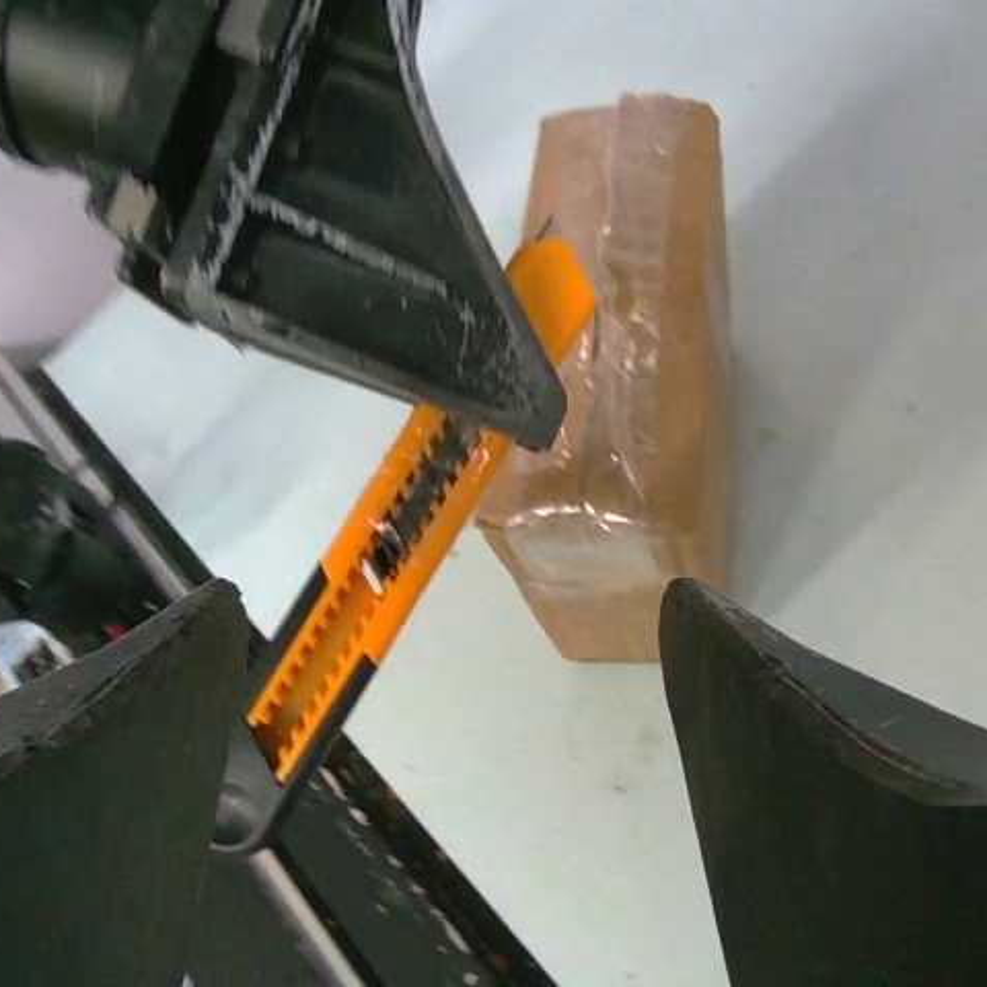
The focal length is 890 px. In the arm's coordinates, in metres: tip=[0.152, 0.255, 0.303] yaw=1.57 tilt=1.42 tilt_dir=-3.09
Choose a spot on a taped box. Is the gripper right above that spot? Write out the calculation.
Taped box: pixel (607, 508)
Where the gripper would land: (697, 849)
Gap right in the picture: about 0.006 m, ignoring height (the point only appears left of the landing spot because of the viewpoint)
Gap up in the picture: about 0.082 m
Picture right, in the arm's axes = (cos(yaw), sin(yaw)) = (cos(1.57), sin(1.57)) = (0.001, 1.000)
Picture up, in the arm's axes = (-sin(yaw), cos(yaw)) = (-1.000, 0.001)
Move = gap right * picture right + gap up * picture up = 0.006 * (0.001, 1.000) + 0.082 * (-1.000, 0.001) = (-0.082, 0.006) m
New position = tip + move = (0.152, 0.255) + (-0.082, 0.006) = (0.070, 0.261) m
Distance to move = sqrt((-0.082)^2 + 0.006^2) = 0.082 m
Lined up (within 0.02 m)? 0.082 >= 0.02, so no
